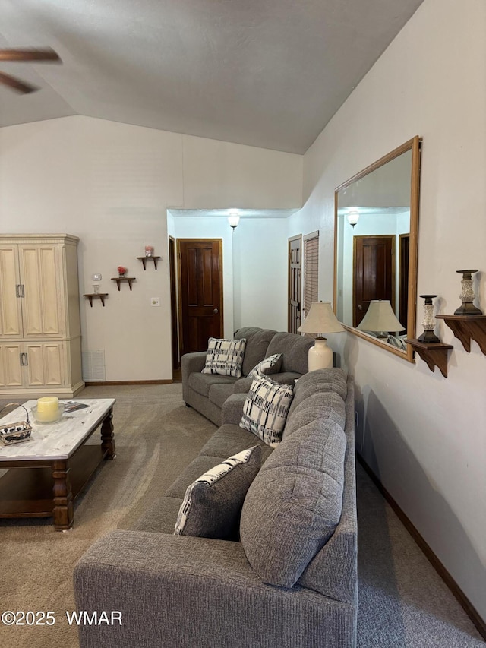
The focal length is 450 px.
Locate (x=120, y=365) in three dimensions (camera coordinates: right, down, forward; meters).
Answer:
(-1.61, 0.54, 5.95)

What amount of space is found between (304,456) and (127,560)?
0.64m

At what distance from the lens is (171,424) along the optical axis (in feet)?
14.3

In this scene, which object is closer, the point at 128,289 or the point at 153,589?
the point at 153,589

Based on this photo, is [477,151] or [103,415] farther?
[103,415]

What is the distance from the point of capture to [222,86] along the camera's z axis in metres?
3.85

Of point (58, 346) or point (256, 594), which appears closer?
point (256, 594)

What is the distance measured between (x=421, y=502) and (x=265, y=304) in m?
5.46

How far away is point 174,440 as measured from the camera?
12.9 feet

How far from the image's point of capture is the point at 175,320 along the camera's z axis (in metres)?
7.10

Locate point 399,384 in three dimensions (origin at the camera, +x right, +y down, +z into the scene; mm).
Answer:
(925, 360, 2689)

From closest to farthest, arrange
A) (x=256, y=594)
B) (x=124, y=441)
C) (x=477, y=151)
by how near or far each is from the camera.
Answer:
1. (x=256, y=594)
2. (x=477, y=151)
3. (x=124, y=441)

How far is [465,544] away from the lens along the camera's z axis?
194cm

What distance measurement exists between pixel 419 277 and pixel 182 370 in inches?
116

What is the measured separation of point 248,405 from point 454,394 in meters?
1.30

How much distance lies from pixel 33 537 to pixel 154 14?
10.6 ft

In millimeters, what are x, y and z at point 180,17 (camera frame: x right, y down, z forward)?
(-387, -1897, 2805)

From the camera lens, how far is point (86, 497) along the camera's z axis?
9.80 ft

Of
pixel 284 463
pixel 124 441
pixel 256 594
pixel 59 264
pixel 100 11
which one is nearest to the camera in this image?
pixel 256 594

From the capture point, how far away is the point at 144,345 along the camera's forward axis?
595 cm

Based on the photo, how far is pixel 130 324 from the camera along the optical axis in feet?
19.4

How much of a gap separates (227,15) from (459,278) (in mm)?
2040

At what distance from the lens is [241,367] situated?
4547 millimetres
